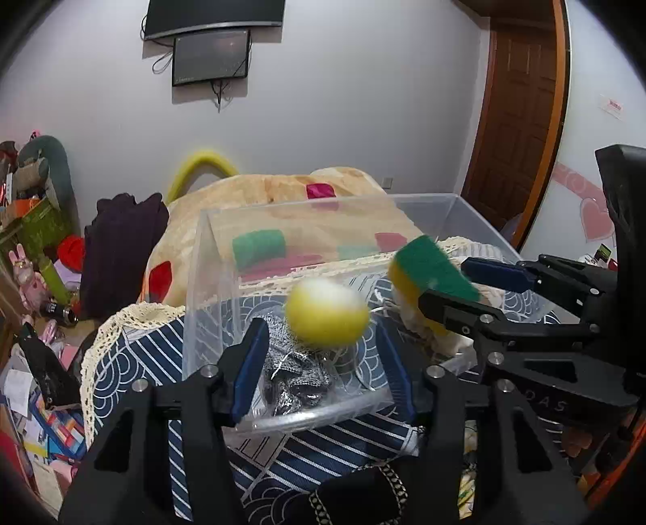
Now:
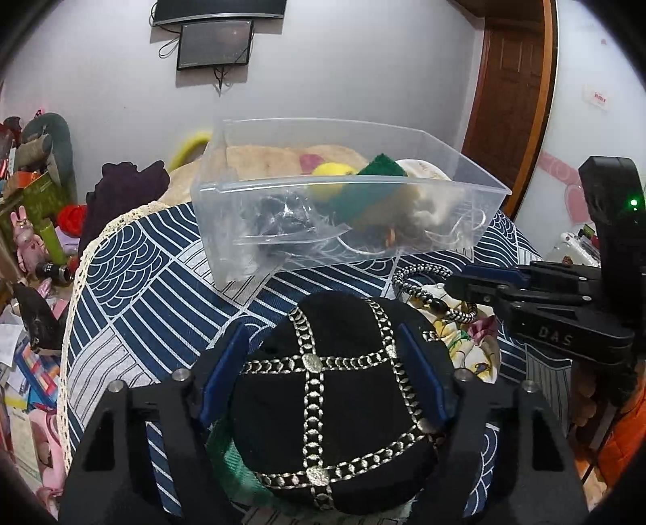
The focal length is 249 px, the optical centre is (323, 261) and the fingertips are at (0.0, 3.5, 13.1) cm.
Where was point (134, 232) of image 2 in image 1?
[130, 363]
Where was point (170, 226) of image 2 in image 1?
[166, 354]
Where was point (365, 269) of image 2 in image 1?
[387, 416]
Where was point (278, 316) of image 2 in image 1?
[300, 479]
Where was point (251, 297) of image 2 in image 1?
[271, 458]
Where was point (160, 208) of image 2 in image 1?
[154, 326]
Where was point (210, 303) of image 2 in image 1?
[229, 461]
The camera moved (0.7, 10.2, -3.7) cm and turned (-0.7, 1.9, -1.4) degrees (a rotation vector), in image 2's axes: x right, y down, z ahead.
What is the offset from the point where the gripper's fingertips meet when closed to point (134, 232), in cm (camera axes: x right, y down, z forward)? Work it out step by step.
In image 1: (130, 363)
Lens distortion: too large to triangulate
Depth by eye ≈ 17.6 cm
Right of the camera ≈ -17.1 cm
Down from the camera ≈ -2.6 cm
Offset = (right, down, depth) − fingertips = (-17.1, -2.6, 17.6) − (0.0, 3.5, 13.1) = (-17.1, -6.1, 4.5) cm
Between the fingers? no
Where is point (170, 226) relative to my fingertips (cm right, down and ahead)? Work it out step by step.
In image 1: (166, 354)
Lens distortion: too large to triangulate
Depth by eye ≈ 19.4 cm
Right of the camera ≈ -13.9 cm
Down from the camera ≈ -3.1 cm
Offset = (right, down, depth) − fingertips = (-13.9, -3.1, 19.4) − (0.0, 3.5, 13.1) = (-13.9, -6.6, 6.3) cm
Between the fingers? no
